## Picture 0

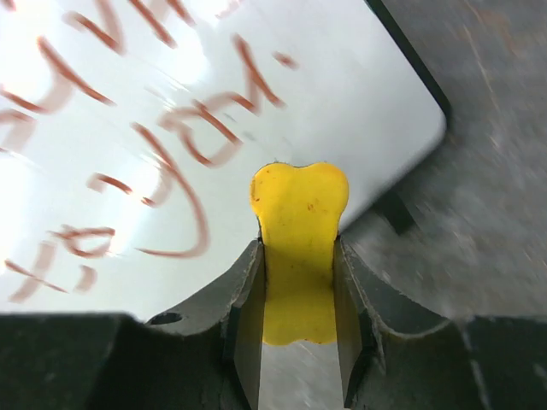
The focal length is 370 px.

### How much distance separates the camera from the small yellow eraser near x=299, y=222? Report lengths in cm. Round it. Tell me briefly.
Roughly 14 cm.

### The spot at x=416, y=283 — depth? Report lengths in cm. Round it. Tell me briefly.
22 cm from the camera.

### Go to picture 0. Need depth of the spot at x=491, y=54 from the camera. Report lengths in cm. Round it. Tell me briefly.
Roughly 22 cm.

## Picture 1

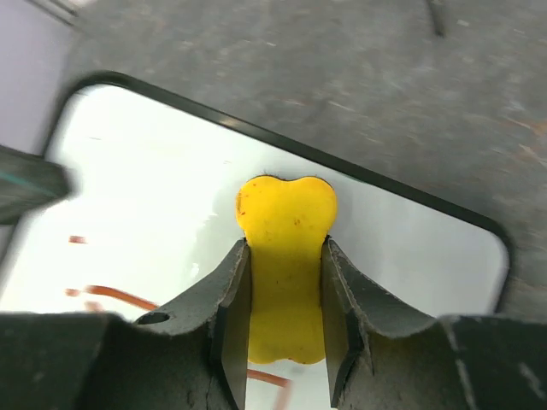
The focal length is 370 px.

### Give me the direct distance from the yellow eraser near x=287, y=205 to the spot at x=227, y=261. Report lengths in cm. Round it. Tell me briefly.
My estimate is 3 cm.

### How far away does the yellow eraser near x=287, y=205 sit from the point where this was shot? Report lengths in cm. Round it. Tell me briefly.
13 cm, roughly.

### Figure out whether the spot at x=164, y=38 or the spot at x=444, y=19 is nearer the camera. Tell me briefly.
Looks like the spot at x=444, y=19.

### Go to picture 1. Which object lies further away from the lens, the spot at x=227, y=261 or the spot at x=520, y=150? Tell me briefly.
The more distant is the spot at x=520, y=150.

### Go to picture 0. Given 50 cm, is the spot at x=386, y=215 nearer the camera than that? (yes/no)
yes

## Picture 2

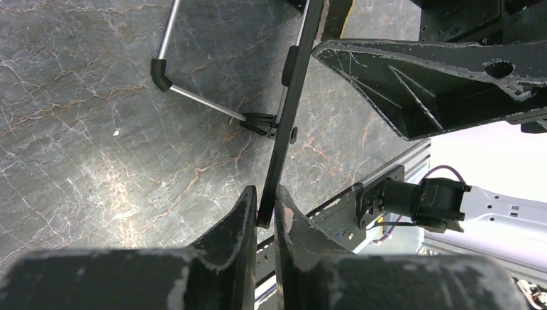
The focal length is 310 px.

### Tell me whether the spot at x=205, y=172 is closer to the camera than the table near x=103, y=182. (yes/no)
no

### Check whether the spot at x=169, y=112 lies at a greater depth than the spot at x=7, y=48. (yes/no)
yes

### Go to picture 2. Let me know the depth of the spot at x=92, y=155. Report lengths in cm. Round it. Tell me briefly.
I'd say 22 cm.

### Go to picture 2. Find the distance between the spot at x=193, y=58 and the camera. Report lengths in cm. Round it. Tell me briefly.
The camera is 26 cm from the spot at x=193, y=58.

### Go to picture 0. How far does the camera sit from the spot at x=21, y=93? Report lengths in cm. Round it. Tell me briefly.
About 17 cm from the camera.

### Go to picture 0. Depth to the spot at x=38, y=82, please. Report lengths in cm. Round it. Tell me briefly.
17 cm or so.

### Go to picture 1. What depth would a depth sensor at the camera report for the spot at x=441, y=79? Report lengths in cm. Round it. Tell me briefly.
Approximately 23 cm.

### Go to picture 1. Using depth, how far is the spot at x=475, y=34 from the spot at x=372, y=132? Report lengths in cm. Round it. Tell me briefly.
Approximately 8 cm.

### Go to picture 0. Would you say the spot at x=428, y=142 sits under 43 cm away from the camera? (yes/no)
yes

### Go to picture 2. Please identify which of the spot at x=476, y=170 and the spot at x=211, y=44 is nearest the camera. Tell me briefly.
The spot at x=211, y=44, I think.

